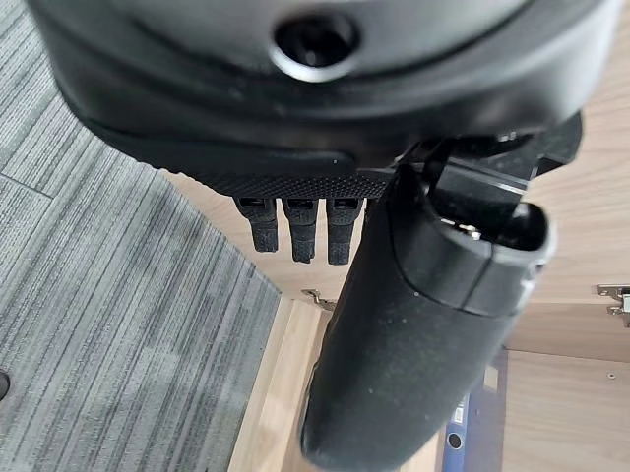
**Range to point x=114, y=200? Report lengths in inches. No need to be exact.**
22 inches.

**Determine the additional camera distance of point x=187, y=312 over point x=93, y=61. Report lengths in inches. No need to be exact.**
24 inches.

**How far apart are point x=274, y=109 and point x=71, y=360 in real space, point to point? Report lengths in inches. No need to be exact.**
26 inches.

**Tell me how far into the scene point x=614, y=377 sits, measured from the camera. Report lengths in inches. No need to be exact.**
22 inches.

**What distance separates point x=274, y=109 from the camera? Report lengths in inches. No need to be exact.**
2 inches.

